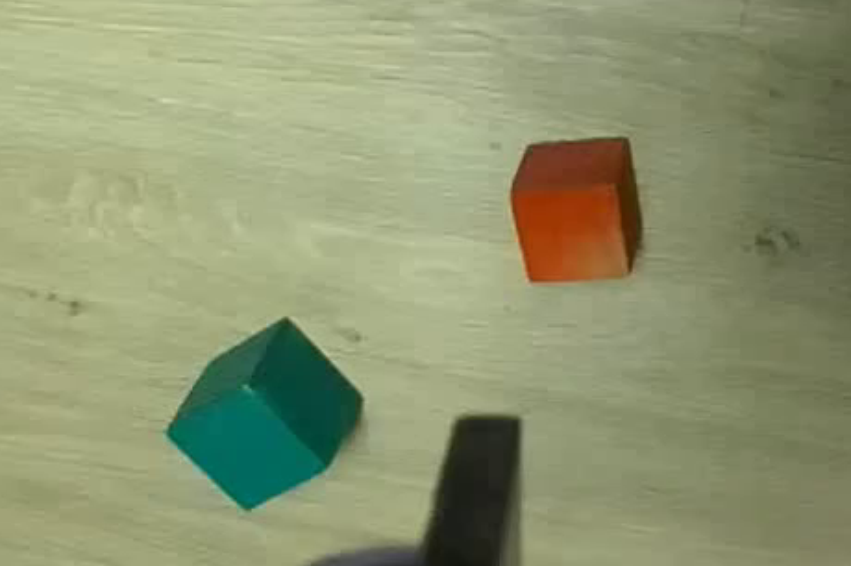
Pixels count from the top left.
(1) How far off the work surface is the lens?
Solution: 456 millimeters
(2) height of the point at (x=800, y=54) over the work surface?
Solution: 0 millimeters
